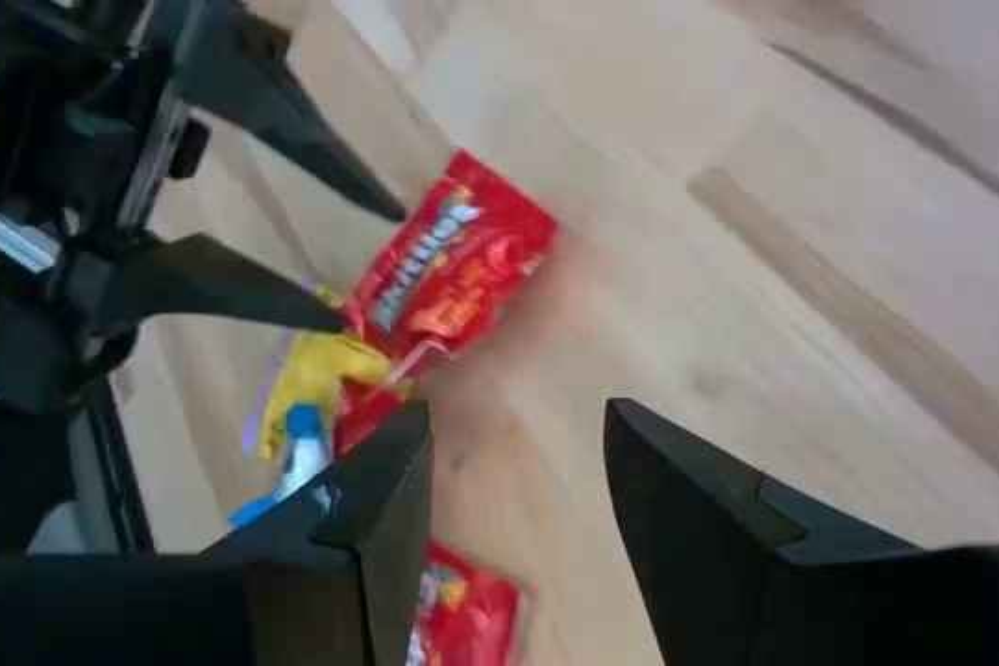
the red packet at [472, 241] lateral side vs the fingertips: Left
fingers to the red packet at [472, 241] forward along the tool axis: 11 centimetres
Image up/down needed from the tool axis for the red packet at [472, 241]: Up
